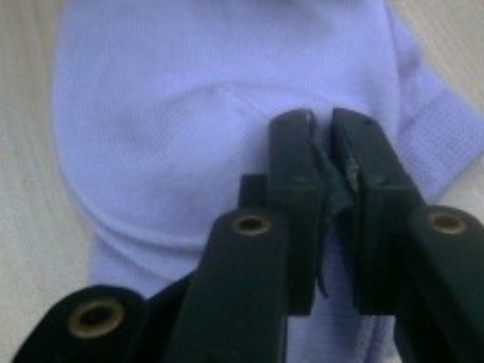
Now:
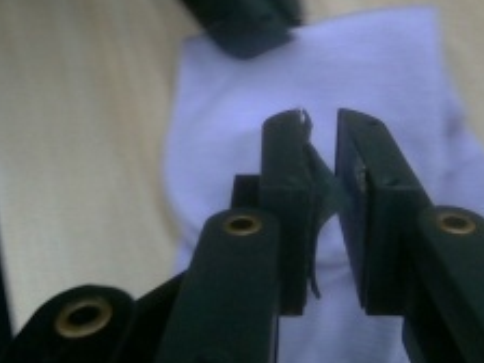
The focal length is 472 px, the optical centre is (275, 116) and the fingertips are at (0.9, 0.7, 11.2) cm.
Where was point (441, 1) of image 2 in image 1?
out of view
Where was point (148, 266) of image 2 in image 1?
[63, 248]
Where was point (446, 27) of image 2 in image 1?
out of view
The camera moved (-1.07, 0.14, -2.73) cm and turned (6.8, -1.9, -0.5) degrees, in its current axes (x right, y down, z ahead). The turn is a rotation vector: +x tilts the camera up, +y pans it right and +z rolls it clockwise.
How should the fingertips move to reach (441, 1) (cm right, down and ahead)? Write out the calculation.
Same point in image 1: out of view, so can't triangulate
Depth ≈ 17.9 cm
Right of the camera = (x - centre x) · depth / focal length = (441 - 275) · 17.9 / 472 = 6.3 cm
Down from the camera = (y - centre y) · depth / focal length = (1 - 116) · 17.9 / 472 = -4.4 cm
Offset = (right, down, depth) - fingertips = (6.3, -4.4, 17.9) - (0.9, 0.7, 11.2) = (5.4, -5.1, 6.7) cm
If I closed now, would that point be between the fingertips? no
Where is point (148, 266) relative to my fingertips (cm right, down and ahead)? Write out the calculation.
Same point in image 1: (63, 248)
Lens distortion: small
With the camera's turn undone = (63, 248) rotated by (-6.8, 1.9, 0.5) degrees = (72, 306)
Parallax in x = 72 - 148 = -76 px
Pixels from centre = 72 - 275 = -203 px
Depth = (focal length · move right - pixels from centre · move ahead) / parallax = (472 · (-1.07) - (-203) · (-2.73)) / (-76) = (-505.04 - 554.19) / (-76) = -1059.23 / (-76) = 13.9 cm
Right of the camera = (x - centre x) · depth / focal length = (148 - 275) · 13.9 / 472 = -3.7 cm
Down from the camera = (y - centre y) · depth / focal length = (266 - 116) · 13.9 / 472 = 4.4 cm
Offset = (right, down, depth) - fingertips = (-3.7, 4.4, 13.9) - (0.9, 0.7, 11.2) = (-4.6, 3.7, 2.7) cm
If I closed now, would that point be between the fingertips? no
